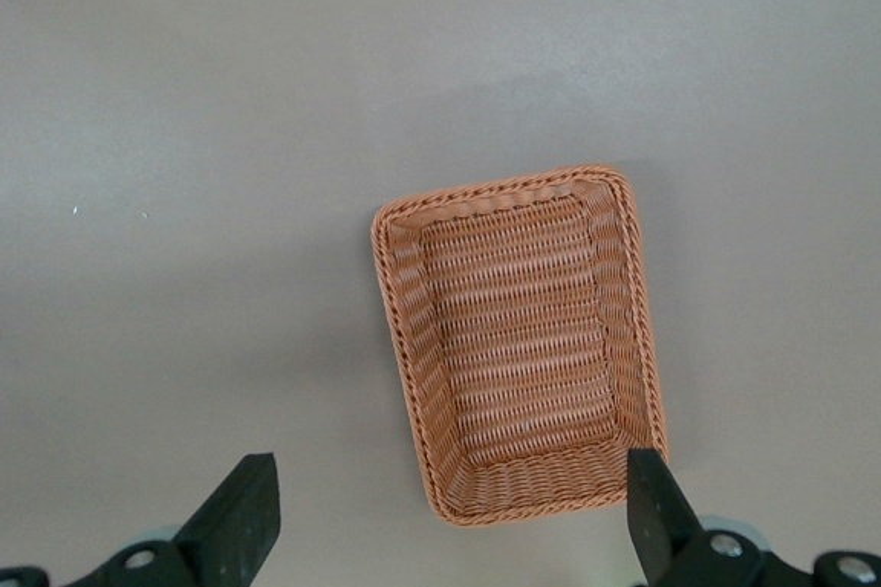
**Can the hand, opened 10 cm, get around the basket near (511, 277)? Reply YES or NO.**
NO

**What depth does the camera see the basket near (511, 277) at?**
24.0 in

